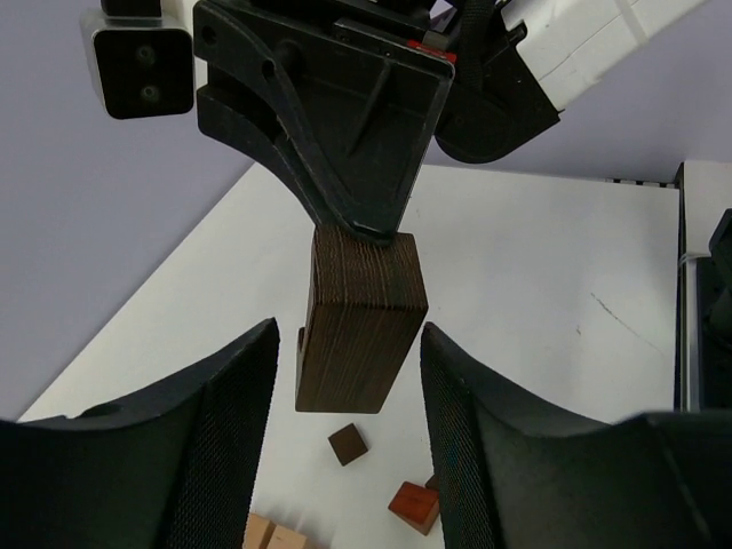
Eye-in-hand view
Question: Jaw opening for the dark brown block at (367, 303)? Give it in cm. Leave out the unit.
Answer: 3.0

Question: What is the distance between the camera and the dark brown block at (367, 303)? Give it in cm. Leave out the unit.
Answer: 11.5

